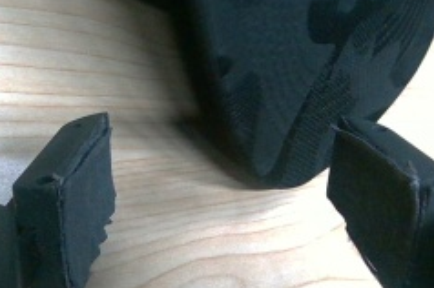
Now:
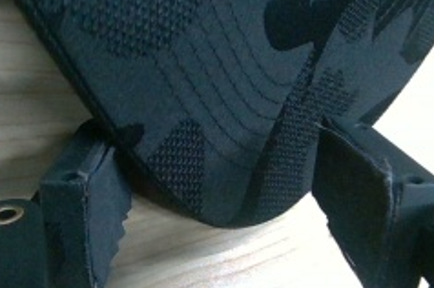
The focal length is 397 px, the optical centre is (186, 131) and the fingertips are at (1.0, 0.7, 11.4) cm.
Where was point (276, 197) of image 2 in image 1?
[297, 168]
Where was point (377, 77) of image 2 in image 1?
[372, 91]
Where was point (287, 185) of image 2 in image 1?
[305, 161]
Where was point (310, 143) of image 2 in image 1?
[323, 131]
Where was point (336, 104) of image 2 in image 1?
[343, 104]
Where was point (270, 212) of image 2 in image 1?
[292, 180]
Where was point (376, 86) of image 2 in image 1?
[371, 99]
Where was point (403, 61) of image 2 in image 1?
[391, 83]
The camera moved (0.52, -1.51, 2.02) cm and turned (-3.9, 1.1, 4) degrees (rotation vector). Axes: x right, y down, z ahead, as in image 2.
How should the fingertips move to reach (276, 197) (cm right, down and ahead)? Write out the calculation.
Match in image 1: (297, 168)
Lens distortion: small
Without the rotation = (297, 168) rotated by (3.9, -1.1, -4) degrees = (290, 133)
Shift in y = 133 - 197 = -64 px
Pixels from centre = 133 - 131 = 2 px
Depth = (focal length · move down - pixels from centre · move ahead) / shift = (397 · (-1.51) - 2 · 2.02) / (-64) = (-599.47 - 4.04) / (-64) = -603.51 / (-64) = 9.4 cm
Right of the camera = (x - centre x) · depth / focal length = (276 - 186) · 9.4 / 397 = 2.1 cm
Down from the camera = (y - centre y) · depth / focal length = (197 - 131) · 9.4 / 397 = 1.6 cm
From the fingertips = (right, down, depth) - fingertips = (2.1, 1.6, 9.4) - (1.0, 0.7, 11.4) = (1.1, 0.9, -2.0) cm
Is that point where the fingertips would close? yes
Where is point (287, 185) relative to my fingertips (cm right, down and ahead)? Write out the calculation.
Match in image 1: (305, 161)
Lens distortion: small
Without the rotation = (305, 161) rotated by (3.9, -1.1, -4) degrees = (297, 126)
Shift in y = 126 - 185 = -59 px
Pixels from centre = 126 - 131 = -5 px
Depth = (focal length · move down - pixels from centre · move ahead) / shift = (397 · (-1.51) - (-5) · 2.02) / (-59) = (-599.47 - (-10.1)) / (-59) = -589.37 / (-59) = 10.0 cm
Right of the camera = (x - centre x) · depth / focal length = (287 - 186) · 10.0 / 397 = 2.5 cm
Down from the camera = (y - centre y) · depth / focal length = (185 - 131) · 10.0 / 397 = 1.4 cm
From the fingertips = (right, down, depth) - fingertips = (2.5, 1.4, 10.0) - (1.0, 0.7, 11.4) = (1.5, 0.7, -1.4) cm
Is that point where the fingertips would close? yes
